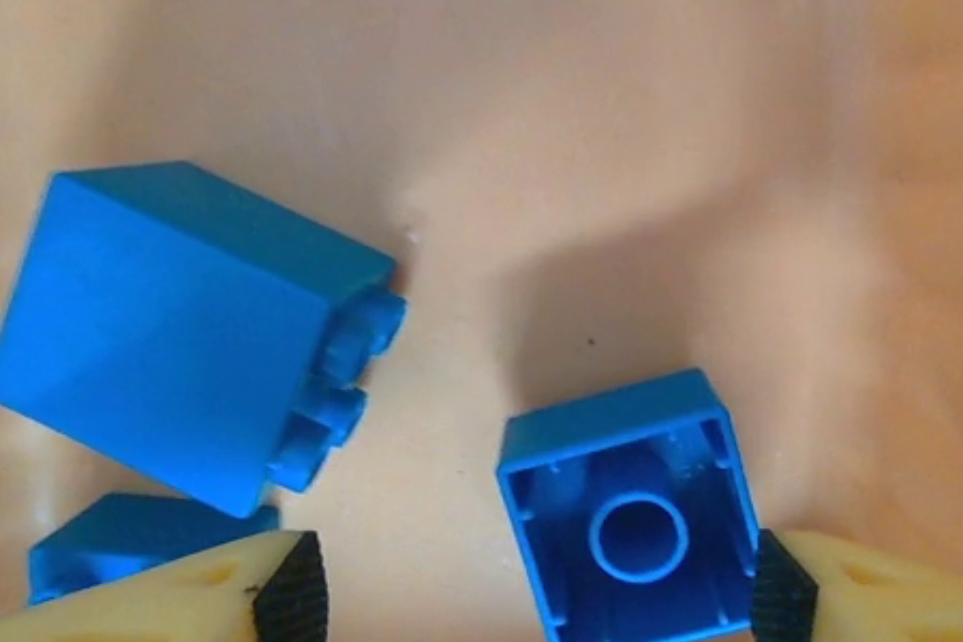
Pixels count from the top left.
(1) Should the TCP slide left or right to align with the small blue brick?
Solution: right
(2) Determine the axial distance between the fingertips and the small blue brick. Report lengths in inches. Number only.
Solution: 0.7
